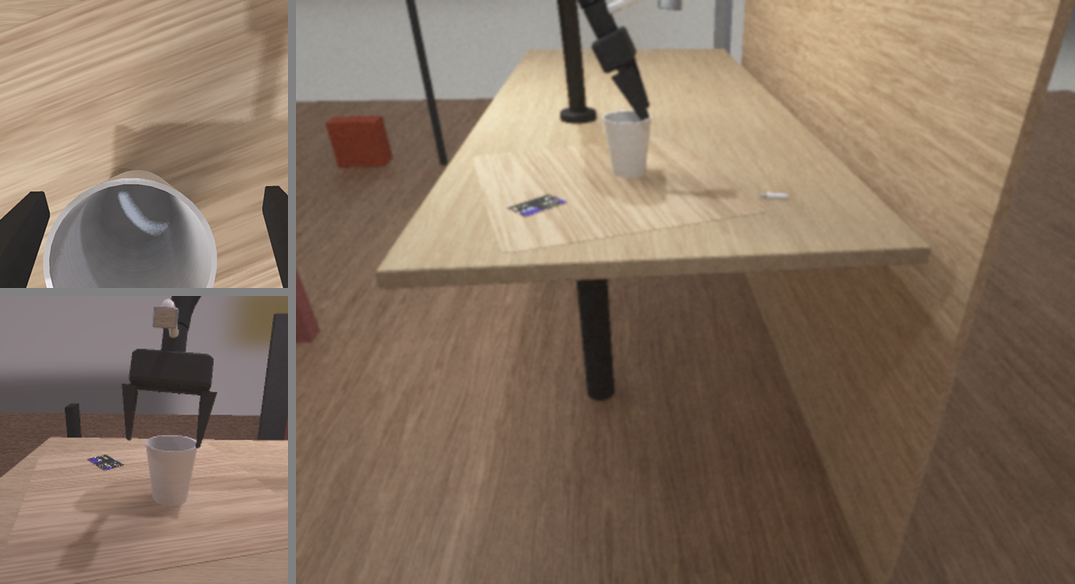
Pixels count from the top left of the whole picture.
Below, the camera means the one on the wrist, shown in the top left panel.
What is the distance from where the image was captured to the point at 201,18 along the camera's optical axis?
0.272 m

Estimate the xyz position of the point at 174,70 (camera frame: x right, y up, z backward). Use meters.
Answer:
(0.025, 0.058, -0.276)

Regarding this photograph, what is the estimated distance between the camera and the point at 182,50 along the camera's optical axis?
27.5 centimetres

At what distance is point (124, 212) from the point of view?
283 millimetres

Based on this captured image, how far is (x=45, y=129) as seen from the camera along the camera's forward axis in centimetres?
28.2

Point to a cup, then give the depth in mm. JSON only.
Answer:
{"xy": [130, 238], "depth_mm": 285}

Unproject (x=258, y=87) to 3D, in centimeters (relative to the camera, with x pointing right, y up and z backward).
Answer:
(9.2, 4.6, -27.7)

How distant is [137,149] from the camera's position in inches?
11.11

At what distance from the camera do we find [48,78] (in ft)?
0.911

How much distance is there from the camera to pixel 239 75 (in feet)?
0.905

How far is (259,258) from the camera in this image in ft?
0.950

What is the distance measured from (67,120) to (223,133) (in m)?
0.125

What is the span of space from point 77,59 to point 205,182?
141 millimetres
